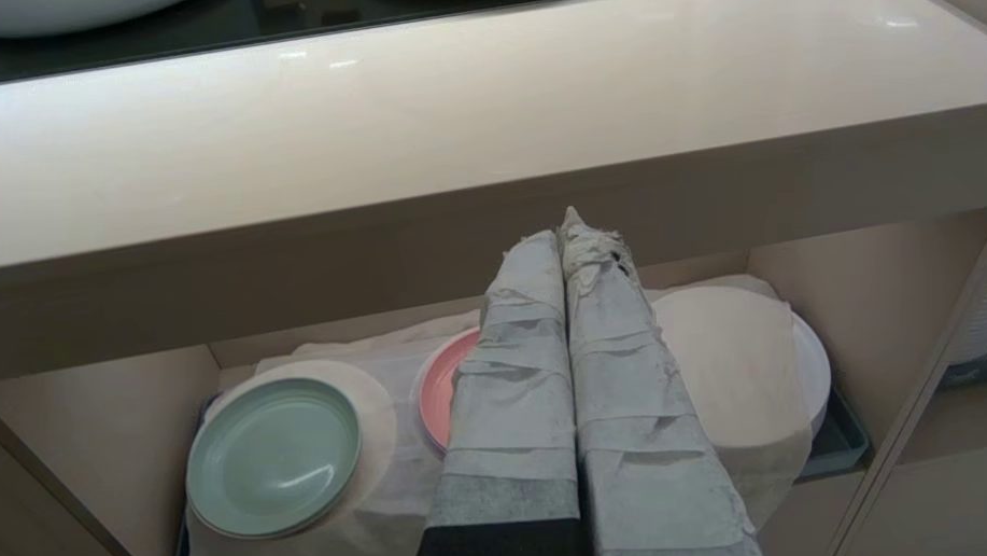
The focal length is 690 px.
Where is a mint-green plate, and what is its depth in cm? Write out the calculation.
Location: (279, 441)
Opposite edges: (189, 457), (357, 457)
Size in pixels = 357 - 189 = 168 px
Actual size ≈ 18.5 cm
Distance from the camera = focal length * actual size / size in pixels = 690 * 18.5 / 168 = 76.0 cm
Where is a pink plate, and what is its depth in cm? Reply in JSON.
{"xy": [432, 381], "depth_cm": 80.3}
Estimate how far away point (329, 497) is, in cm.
71.0
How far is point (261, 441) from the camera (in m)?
0.770
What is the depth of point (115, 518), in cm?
62.4
